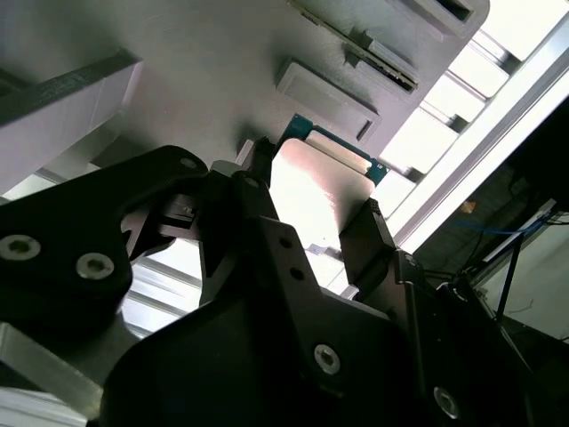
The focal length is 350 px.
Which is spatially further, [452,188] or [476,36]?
[452,188]

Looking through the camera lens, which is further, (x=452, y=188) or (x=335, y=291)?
(x=335, y=291)

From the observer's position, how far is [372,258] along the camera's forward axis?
0.131 meters

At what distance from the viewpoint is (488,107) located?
0.205 metres

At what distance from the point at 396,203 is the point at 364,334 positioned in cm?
17.4

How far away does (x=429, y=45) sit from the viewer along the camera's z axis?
180 mm

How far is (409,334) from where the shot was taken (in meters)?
0.082

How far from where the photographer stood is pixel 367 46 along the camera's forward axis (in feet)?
0.571

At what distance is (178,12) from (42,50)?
0.251 ft

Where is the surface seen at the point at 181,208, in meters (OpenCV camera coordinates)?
(-0.031, -0.001, 0.108)

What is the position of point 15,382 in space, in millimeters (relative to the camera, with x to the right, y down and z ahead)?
(-48, 30, 62)

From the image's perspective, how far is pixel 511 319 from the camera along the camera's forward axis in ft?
4.313

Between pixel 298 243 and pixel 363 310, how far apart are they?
24 millimetres

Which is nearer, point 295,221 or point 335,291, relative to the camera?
point 295,221

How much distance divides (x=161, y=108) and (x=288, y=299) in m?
0.164

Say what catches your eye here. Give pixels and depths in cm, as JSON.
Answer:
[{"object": "cpu", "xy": [322, 182], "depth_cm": 14.5}]

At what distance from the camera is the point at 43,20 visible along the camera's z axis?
0.176m

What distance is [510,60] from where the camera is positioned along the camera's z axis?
7.55 inches
